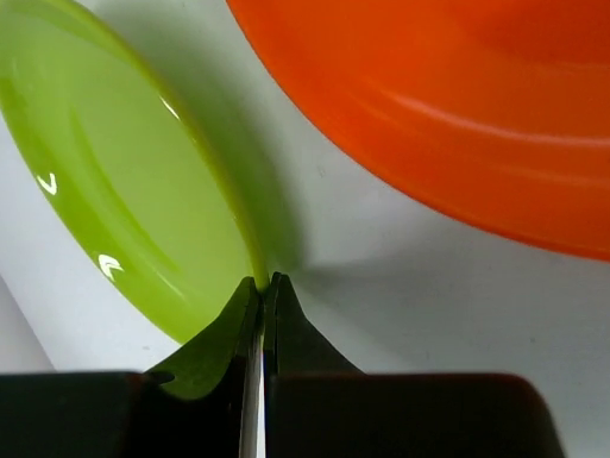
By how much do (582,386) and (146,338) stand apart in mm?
243

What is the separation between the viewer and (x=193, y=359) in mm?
82

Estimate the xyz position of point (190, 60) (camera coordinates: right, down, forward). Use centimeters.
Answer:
(-3.5, -5.2, 14.3)

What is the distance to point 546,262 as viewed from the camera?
96 mm

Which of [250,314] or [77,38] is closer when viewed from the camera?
[250,314]

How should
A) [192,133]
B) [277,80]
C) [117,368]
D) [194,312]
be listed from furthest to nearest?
1. [117,368]
2. [194,312]
3. [192,133]
4. [277,80]

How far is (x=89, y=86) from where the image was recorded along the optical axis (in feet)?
0.577

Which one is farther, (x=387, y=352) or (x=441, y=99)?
(x=387, y=352)

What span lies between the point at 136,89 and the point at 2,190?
1.020ft

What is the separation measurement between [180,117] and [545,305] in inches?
4.16

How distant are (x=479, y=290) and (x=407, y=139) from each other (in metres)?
0.040

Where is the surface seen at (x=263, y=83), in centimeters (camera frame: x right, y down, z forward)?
(-1.1, -3.9, 12.7)

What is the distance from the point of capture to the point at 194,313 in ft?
0.657

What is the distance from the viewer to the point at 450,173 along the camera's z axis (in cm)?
9.0

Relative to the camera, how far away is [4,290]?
628mm

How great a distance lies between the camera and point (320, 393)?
0.033 m

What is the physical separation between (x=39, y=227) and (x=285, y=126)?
0.993 feet

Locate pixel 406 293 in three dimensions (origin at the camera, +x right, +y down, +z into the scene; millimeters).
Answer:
(27, 17, 125)

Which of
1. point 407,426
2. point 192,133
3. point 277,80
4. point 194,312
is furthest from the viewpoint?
point 194,312

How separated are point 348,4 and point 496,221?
2.01 inches

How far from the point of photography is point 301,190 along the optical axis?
5.32 inches

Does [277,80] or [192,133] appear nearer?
[277,80]

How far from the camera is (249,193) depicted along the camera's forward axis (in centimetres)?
15.2
